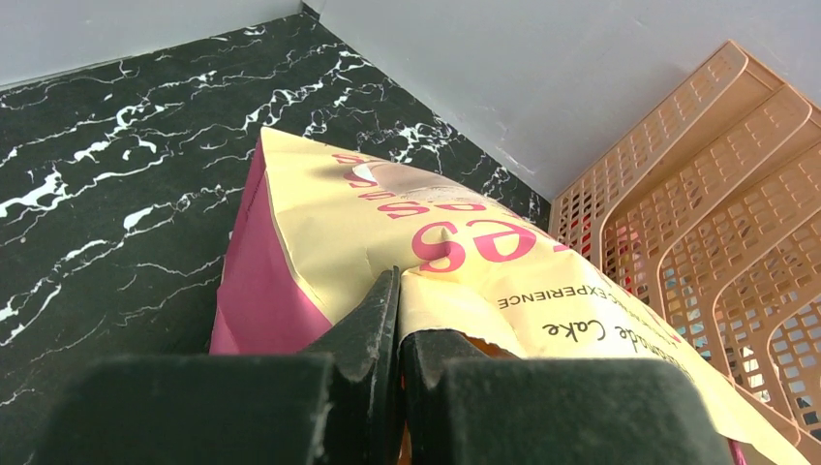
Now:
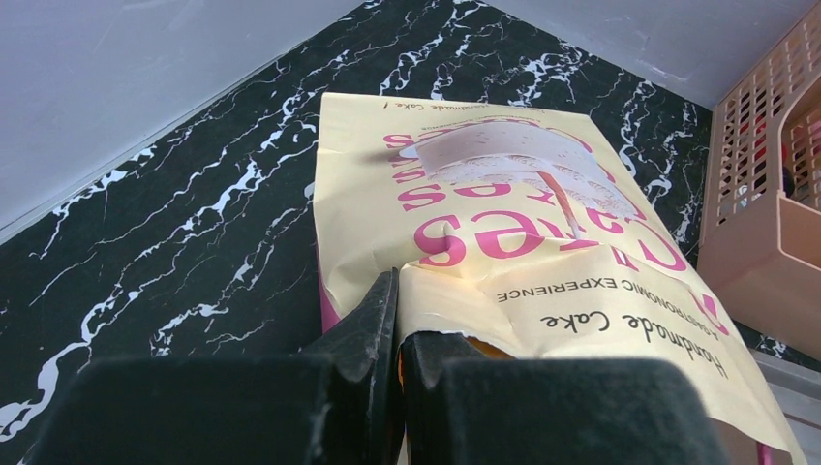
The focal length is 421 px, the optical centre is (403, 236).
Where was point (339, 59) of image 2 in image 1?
[202, 78]
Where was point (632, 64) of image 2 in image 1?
[493, 150]
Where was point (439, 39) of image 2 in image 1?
[318, 84]
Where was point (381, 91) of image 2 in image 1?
[247, 123]
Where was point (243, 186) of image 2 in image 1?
[32, 201]
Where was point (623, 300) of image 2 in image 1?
moved
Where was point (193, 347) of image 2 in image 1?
out of view
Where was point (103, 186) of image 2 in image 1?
out of view
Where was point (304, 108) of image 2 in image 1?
[146, 122]
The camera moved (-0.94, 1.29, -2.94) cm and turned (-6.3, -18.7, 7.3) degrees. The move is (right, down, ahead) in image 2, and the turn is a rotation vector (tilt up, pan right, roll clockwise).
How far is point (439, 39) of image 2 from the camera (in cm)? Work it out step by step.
In image 1: (318, 84)
Lens distortion: small
Without the rotation = (318, 84) rotated by (6.3, 18.7, -7.3) degrees = (434, 36)
Parallax in x = 434 − 439 = -5 px, too small to triangulate
Depth ≈ 54.0 cm
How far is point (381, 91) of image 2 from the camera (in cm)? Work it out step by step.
In image 1: (247, 123)
Lens distortion: small
Without the rotation = (247, 123) rotated by (6.3, 18.7, -7.3) degrees = (373, 93)
Parallax in x = 373 − 381 = -8 px, too small to triangulate
Depth ≈ 47.0 cm
